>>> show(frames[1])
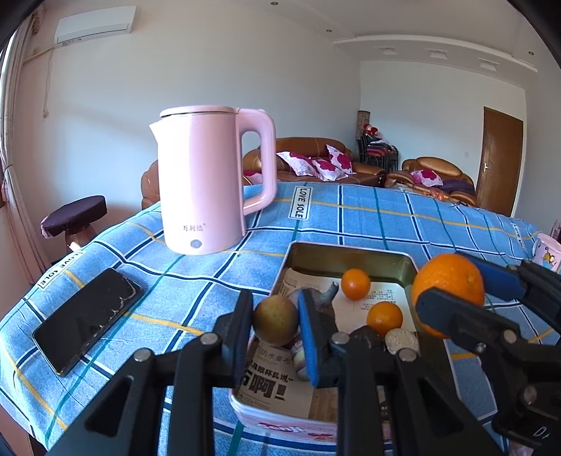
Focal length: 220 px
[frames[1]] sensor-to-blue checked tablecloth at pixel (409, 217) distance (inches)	16
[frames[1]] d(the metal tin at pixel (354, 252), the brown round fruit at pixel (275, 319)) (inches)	7
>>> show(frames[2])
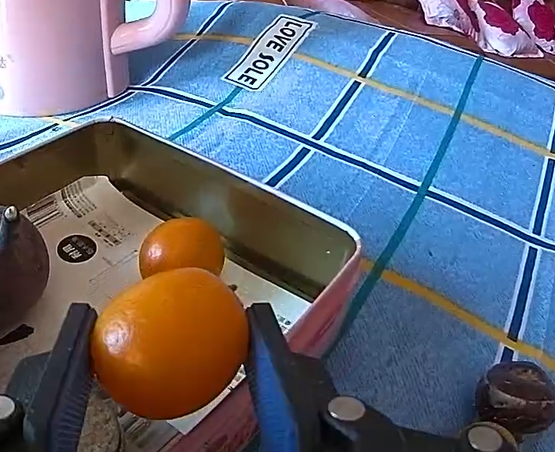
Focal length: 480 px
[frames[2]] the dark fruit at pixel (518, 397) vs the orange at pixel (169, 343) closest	orange
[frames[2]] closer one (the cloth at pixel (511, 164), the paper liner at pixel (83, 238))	paper liner
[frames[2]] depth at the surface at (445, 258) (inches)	10
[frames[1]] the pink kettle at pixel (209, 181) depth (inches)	12
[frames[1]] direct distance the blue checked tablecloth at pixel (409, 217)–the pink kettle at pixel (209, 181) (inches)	15
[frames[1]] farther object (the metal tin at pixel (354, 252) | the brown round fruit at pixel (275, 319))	metal tin
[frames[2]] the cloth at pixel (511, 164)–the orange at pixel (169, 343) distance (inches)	11
